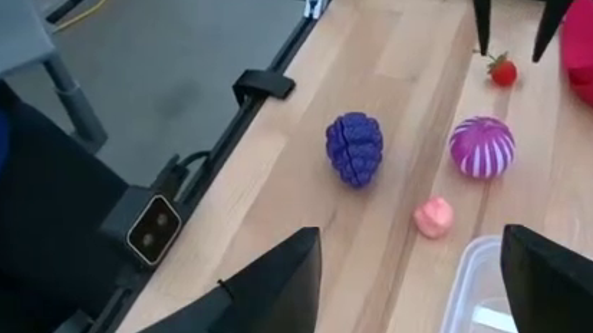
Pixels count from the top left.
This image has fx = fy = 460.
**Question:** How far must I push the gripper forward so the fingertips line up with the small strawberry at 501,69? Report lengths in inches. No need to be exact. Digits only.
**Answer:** 14

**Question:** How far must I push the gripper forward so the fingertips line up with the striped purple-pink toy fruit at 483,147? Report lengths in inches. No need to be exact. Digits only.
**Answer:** 10

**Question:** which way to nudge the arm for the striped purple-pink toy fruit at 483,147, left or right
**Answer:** right

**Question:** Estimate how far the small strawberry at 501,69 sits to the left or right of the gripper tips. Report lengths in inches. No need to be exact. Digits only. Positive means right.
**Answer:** +5

